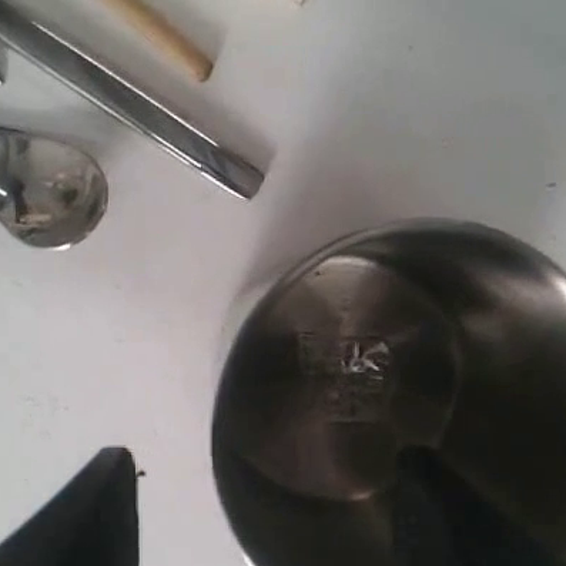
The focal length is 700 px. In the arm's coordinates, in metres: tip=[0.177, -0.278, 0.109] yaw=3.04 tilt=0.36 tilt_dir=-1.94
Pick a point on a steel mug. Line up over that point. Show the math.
Steel mug: at (431, 414)
Going straight down, the gripper lands at: (234, 417)
Error right in the picture ≈ 0.058 m
Error up in the picture ≈ 0.001 m
Picture right, in the arm's axes = (cos(yaw), sin(yaw)) = (cos(3.04), sin(3.04)) = (-0.995, 0.101)
Picture up, in the arm's axes = (-sin(yaw), cos(yaw)) = (-0.101, -0.995)
Move = error right × picture right + error up × picture up = 0.058 × (-0.995, 0.101) + 0.001 × (-0.101, -0.995) = (-0.058, 0.005) m
New position = tip + move = (0.177, -0.278) + (-0.058, 0.005) = (0.119, -0.273) m
Length of the move = √((-0.058)² + 0.005²) = 0.058 m
Lined up before the move (within 0.02 m)? 0.058 ≥ 0.02, so no
